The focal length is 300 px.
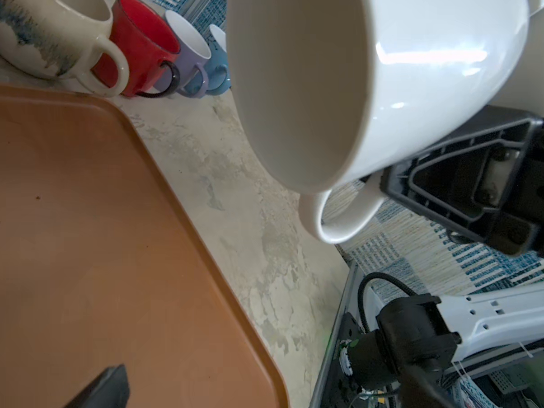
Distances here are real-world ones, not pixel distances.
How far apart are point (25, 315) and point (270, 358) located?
225mm

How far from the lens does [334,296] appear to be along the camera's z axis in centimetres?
55.8

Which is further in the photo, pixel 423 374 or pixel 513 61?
pixel 513 61

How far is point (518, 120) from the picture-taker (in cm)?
14.7

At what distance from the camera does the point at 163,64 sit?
363 millimetres

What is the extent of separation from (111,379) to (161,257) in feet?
0.740

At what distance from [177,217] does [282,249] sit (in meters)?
0.210

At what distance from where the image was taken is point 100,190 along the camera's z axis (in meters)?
0.284

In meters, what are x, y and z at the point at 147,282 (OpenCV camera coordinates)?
(-0.112, 0.064, 0.275)

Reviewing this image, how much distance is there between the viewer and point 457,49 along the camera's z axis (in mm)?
87

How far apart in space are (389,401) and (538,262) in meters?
0.406

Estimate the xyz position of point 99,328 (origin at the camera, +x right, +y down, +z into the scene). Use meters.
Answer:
(-0.127, 0.084, 0.225)

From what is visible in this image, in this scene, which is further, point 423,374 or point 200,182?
point 200,182

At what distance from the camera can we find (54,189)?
250 mm

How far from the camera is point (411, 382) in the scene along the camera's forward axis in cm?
9.0

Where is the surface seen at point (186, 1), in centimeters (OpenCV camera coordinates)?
(-22.0, -48.7, 73.8)

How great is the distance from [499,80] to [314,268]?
47.1 centimetres

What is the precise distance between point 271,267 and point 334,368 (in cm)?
14.8

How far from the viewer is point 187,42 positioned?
0.450 m

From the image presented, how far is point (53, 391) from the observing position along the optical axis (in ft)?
0.617

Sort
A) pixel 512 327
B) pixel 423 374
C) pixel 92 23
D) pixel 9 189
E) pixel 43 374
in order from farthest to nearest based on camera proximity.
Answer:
pixel 512 327, pixel 92 23, pixel 9 189, pixel 43 374, pixel 423 374

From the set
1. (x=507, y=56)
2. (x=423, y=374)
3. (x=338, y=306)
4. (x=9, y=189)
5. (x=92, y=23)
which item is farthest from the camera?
(x=338, y=306)

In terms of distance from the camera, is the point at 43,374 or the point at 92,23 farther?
the point at 92,23
